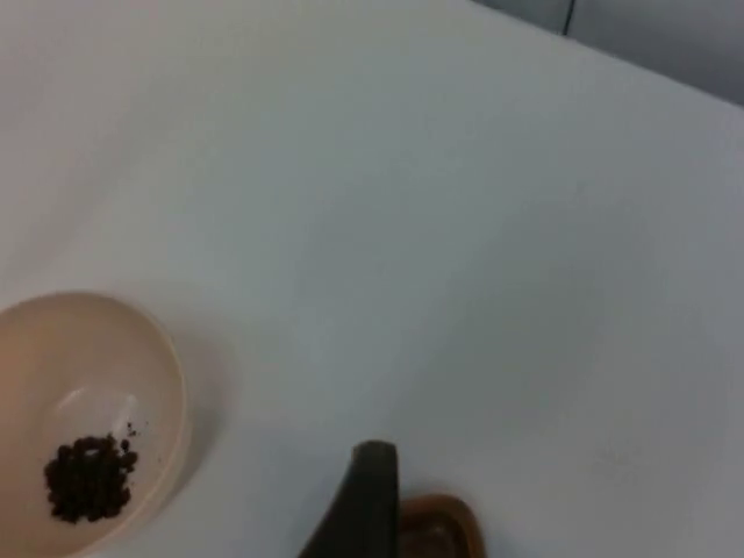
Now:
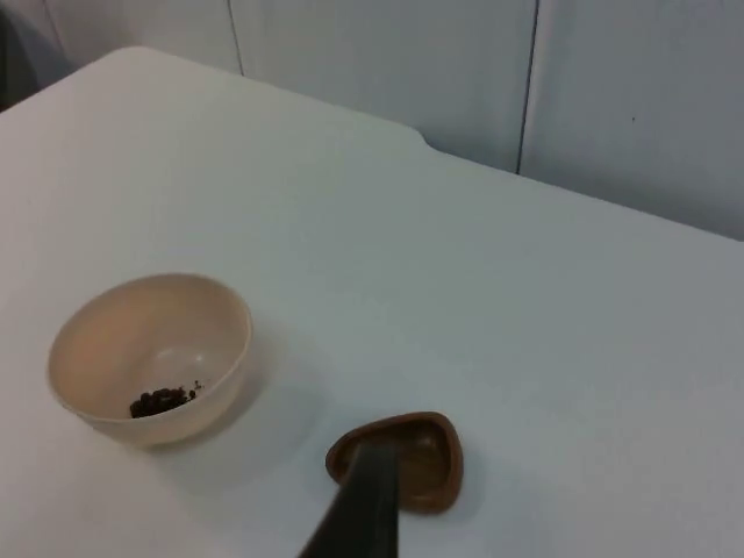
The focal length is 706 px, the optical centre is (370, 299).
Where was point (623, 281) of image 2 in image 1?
[719, 240]
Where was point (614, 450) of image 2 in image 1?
[697, 535]
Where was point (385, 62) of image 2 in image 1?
out of view
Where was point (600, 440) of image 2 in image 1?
[679, 518]
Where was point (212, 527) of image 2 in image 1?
out of view
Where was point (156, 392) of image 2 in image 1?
[77, 442]
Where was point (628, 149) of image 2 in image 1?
out of view
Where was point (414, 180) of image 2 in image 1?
[419, 56]
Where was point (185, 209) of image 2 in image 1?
[95, 118]
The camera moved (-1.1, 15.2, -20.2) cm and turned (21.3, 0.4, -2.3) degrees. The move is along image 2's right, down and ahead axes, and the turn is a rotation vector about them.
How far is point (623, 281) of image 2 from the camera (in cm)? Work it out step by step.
Same point in image 1: (719, 240)
Lens distortion: small
With the camera's turn undone = (719, 240) rotated by (-21.3, -0.4, 2.3) degrees = (724, 523)
Disparity in y = 523 − 281 = 242 px
Pixels from centre = 523 − 299 = 224 px
Depth = (focal length × move down − pixels from centre × move ahead) / disparity = (706 × 15.2 − 224 × (-20.2)) / 242 = (10731.2 − (-4524.8)) / 242 = 15256 / 242 = 63.0 cm
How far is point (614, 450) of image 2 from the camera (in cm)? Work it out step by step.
Same point in image 1: (697, 535)
Lens distortion: small
With the camera's turn undone = (697, 535) rotated by (-21.3, -0.4, 2.3) degrees = (750, 903)
Disparity in y = 903 − 450 = 453 px
Pixels from centre = 903 − 299 = 604 px
Depth = (focal length × move down − pixels from centre × move ahead) / disparity = (706 × 15.2 − 604 × (-20.2)) / 453 = (10731.2 − (-12200.8)) / 453 = 22932 / 453 = 50.6 cm
